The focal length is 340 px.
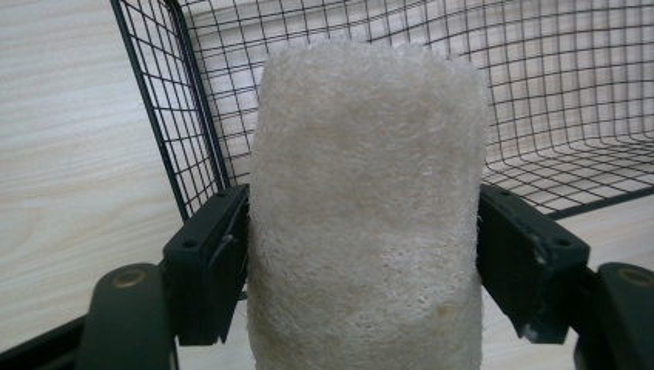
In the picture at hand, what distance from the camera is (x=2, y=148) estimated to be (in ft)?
0.629

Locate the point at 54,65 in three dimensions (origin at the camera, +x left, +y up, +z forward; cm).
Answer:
(15.4, 6.8, 18.7)

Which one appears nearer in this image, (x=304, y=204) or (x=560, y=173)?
(x=304, y=204)

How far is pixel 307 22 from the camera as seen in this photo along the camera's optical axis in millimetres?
203

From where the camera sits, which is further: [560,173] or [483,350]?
[483,350]

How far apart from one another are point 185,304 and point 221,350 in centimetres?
19.9

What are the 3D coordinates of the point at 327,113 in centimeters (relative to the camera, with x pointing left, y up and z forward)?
(0.0, 1.5, 6.9)

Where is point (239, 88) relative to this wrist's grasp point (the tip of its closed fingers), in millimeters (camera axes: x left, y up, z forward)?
(63, 66, 90)

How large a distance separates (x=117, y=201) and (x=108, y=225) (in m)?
0.017

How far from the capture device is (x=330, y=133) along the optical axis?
0.229 ft

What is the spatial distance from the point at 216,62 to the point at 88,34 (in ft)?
0.232

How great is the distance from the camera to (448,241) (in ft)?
0.243

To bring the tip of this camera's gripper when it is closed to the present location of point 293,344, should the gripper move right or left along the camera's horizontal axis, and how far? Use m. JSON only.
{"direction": "left", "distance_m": 0.017}

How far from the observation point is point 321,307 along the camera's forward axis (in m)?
0.074

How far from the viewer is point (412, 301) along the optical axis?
0.073 m

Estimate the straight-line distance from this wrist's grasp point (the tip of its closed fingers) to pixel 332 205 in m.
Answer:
0.042

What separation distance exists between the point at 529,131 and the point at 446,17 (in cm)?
10.0

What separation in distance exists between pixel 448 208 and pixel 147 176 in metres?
0.191

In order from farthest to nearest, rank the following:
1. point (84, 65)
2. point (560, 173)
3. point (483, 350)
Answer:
point (483, 350) > point (560, 173) > point (84, 65)

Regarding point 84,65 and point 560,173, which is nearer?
point 84,65

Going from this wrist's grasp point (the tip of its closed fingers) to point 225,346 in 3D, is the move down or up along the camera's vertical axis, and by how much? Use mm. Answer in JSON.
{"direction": "down", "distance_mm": 106}

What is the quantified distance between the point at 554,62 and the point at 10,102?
34.1 centimetres

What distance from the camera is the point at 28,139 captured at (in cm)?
19.3

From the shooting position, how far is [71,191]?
0.660 feet

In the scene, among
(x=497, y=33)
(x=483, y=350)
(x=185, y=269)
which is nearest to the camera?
(x=185, y=269)

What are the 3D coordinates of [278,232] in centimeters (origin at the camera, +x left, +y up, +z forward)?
(1.1, -1.1, 7.6)

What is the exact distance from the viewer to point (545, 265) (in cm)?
6.6
